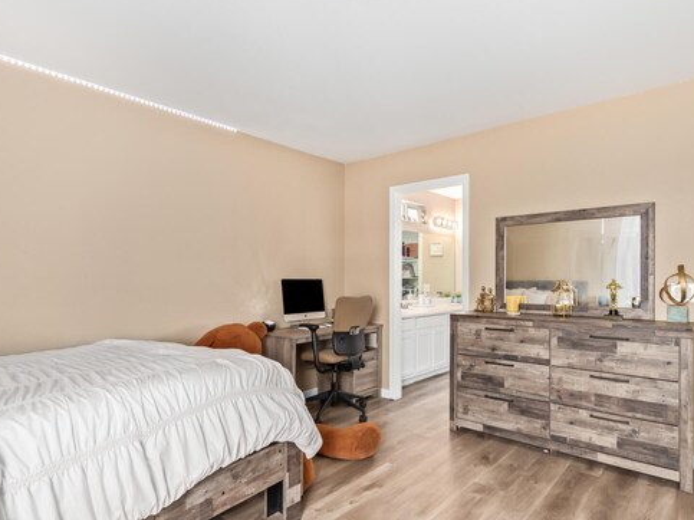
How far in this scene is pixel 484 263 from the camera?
3728mm

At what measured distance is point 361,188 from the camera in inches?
188

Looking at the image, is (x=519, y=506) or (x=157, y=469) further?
(x=519, y=506)

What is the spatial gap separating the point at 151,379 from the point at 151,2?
1.73 m

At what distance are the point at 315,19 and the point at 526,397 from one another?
2.79 m

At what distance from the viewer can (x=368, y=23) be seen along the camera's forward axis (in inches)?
86.6

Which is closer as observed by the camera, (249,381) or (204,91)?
(249,381)

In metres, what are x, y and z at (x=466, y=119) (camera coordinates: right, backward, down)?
(0.98, -3.54, -1.15)

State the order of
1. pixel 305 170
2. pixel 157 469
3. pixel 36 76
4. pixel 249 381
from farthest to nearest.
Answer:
pixel 305 170
pixel 36 76
pixel 249 381
pixel 157 469

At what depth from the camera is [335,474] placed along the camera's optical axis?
103 inches

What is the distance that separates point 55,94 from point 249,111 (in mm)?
1262

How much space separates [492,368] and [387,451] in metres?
1.02

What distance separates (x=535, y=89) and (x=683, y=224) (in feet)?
4.41

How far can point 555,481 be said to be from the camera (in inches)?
100

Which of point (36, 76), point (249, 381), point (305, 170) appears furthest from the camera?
point (305, 170)

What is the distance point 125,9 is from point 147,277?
5.86ft

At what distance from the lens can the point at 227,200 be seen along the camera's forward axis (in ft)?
12.3

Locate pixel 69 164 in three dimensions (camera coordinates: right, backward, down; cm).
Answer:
(-182, -279, -62)

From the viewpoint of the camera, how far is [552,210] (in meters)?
3.39

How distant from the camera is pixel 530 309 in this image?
11.3 feet

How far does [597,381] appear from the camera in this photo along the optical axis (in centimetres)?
275

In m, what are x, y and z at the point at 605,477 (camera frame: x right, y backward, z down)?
(1.62, -2.60, 1.37)
